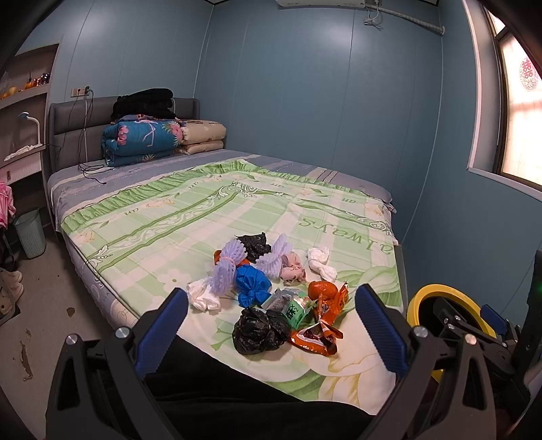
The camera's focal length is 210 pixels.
Q: camera to the blue bag at pixel [252, 286] distance pls
(in centimetres) No need to be exact.
A: I'd estimate 37 centimeters.
Q: Is the orange snack wrapper at pixel [320, 325] less than 61 centimeters out from the lens?
A: Yes.
Q: how far is it the spot at [426, 203] to the orange snack wrapper at pixel [320, 325]
(in centimetres) No need to be exact.
A: Somewhere around 151 centimeters.
Q: How much further from the camera does the bed at pixel [190, 217] appear to be than the black crumpled bag at pixel [259, 330]? (in centimetres) No need to be exact.
A: Roughly 39 centimeters.
Q: Along the viewing direction, how far away is the white tissues at pixel [320, 259]? (in centimetres) No need to be exact.
A: It's 51 centimeters away.
